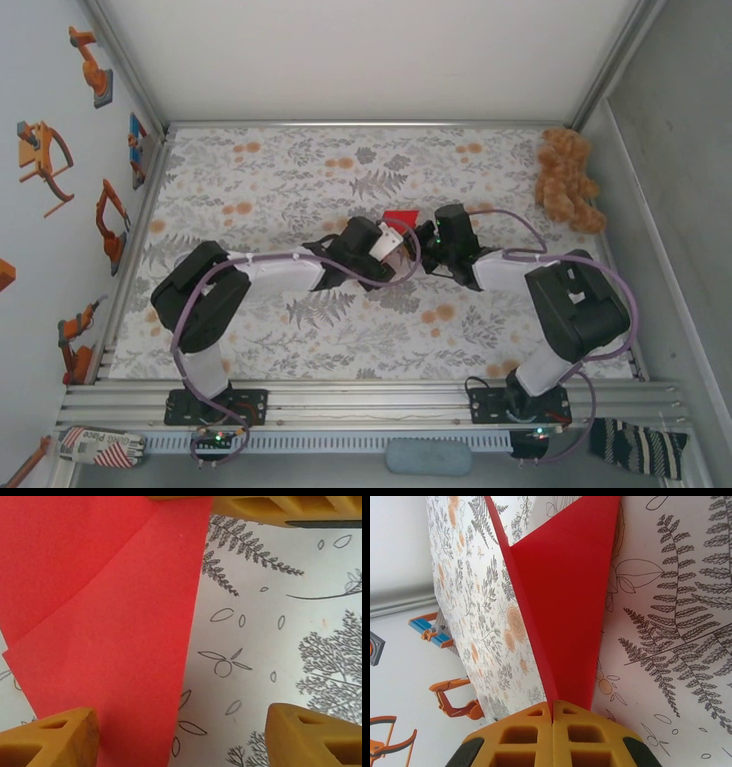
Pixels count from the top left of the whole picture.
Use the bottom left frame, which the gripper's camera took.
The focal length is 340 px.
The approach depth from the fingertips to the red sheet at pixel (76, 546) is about 3.5 cm.
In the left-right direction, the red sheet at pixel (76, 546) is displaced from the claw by 3.4 cm to the left.
